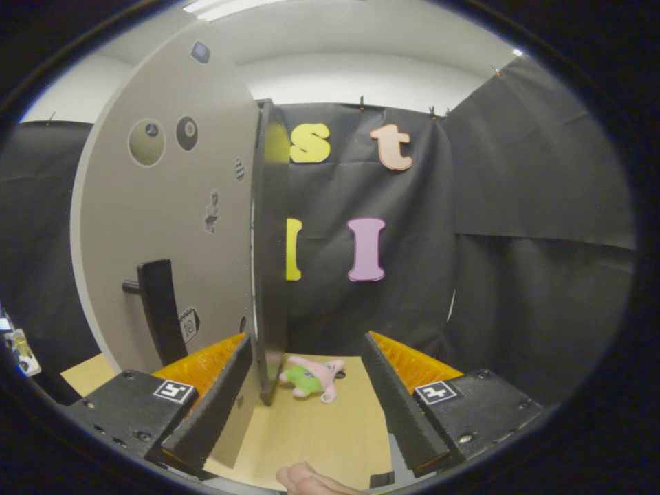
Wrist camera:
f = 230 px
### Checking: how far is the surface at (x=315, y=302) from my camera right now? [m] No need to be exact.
The surface at (x=315, y=302) has a depth from the camera of 0.96 meters.

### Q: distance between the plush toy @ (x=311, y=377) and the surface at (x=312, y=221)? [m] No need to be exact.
The plush toy @ (x=311, y=377) and the surface at (x=312, y=221) are 0.68 meters apart.

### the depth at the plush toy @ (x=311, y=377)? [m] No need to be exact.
In this image, the depth of the plush toy @ (x=311, y=377) is roughly 0.59 meters.

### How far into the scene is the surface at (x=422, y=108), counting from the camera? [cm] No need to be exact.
The distance from the camera to the surface at (x=422, y=108) is 89 centimeters.

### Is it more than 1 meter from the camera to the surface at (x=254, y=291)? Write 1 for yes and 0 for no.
0

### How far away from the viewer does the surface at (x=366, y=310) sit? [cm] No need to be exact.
The range from the camera to the surface at (x=366, y=310) is 96 centimeters.

